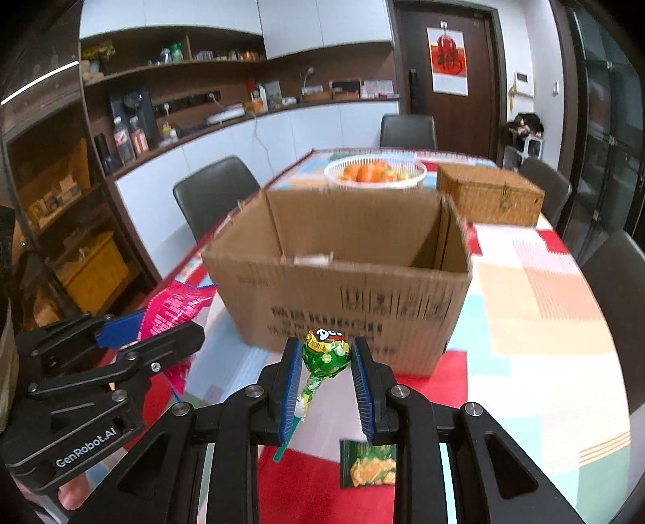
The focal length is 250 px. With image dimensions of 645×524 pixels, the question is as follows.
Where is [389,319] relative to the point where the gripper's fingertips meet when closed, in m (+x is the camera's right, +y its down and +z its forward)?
(0.048, -0.004, 0.059)

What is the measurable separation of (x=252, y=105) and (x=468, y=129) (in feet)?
6.127

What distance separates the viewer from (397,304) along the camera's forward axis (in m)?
0.174

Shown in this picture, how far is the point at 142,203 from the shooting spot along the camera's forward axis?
0.777m

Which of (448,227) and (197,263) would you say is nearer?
(448,227)

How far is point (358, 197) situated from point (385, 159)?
0.474m

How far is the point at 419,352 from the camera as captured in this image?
20.9 centimetres

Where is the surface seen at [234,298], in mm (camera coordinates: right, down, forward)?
(-91, 20, 235)

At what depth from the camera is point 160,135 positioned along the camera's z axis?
3.395 feet

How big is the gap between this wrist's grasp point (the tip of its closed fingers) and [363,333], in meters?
0.088

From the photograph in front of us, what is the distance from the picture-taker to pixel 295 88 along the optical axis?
5.762ft

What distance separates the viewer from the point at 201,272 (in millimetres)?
447

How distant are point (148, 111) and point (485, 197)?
5.240 ft

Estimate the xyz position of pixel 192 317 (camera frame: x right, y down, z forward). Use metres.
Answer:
(-0.073, 0.022, 0.121)

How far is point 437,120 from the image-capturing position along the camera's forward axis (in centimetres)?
177.1

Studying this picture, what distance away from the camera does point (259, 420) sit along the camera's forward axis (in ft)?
0.213

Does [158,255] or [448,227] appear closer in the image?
[448,227]

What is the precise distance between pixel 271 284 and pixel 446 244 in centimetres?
18.1

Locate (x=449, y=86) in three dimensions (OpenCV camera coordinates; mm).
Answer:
(1088, -1690, 1504)

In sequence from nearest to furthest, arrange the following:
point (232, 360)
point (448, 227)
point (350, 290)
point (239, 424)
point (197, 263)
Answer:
1. point (239, 424)
2. point (350, 290)
3. point (448, 227)
4. point (232, 360)
5. point (197, 263)

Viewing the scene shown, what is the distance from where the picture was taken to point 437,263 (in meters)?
0.280

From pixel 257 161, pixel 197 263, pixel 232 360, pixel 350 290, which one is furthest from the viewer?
pixel 257 161

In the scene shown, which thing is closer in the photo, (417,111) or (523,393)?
(523,393)

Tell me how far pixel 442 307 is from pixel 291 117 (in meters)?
2.085

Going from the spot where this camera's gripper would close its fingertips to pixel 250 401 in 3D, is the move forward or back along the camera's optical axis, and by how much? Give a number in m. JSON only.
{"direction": "back", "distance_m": 0.060}

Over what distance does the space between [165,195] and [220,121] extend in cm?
61.9

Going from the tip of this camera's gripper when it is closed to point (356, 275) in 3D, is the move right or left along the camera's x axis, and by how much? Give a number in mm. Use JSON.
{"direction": "right", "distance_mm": 20}
